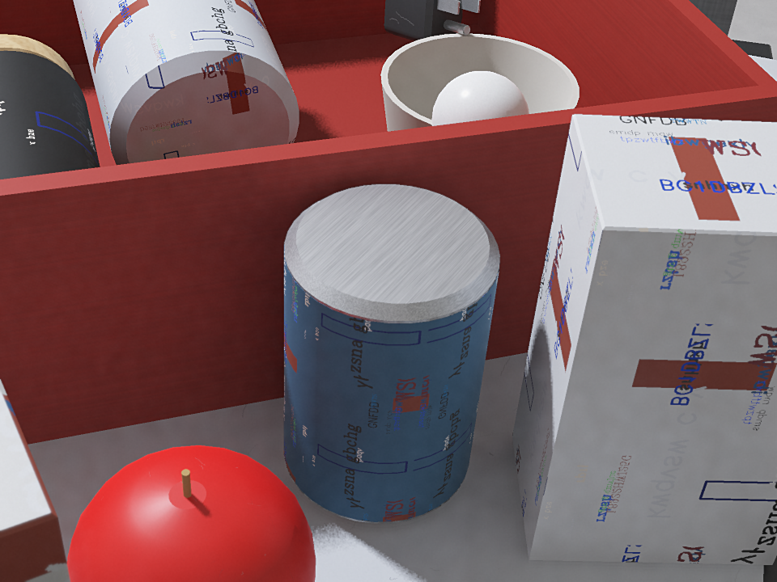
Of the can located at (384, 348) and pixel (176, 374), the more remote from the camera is pixel (176, 374).
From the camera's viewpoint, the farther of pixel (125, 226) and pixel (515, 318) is pixel (515, 318).
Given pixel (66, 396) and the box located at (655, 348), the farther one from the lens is pixel (66, 396).
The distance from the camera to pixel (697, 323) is 357 mm.
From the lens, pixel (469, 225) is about 406 mm away.
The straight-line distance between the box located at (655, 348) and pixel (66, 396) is 227 mm.
